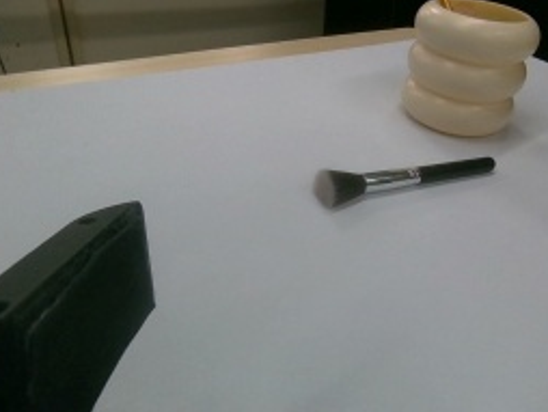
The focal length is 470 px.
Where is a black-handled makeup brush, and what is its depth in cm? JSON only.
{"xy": [341, 186], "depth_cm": 29.7}
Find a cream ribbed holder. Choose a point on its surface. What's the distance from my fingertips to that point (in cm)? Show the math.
Where the fingertips would meet: at (363, 219), depth ~ 11.4 cm
Cream ribbed holder: at (477, 39), depth ~ 35.7 cm
Ahead = object depth - fingertip depth = 35.7 - 11.4 = 24.3 cm
Right of the fingertips ~ 10.8 cm
Down from the fingertips ~ -12.1 cm
Distance = sqrt(ahead**2 + right**2 + down**2) = sqrt(24.3**2 + 10.8**2 + (-12.1)**2) = 29.2 cm
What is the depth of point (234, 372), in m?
0.20
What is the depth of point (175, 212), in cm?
28.0
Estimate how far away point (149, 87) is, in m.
0.42
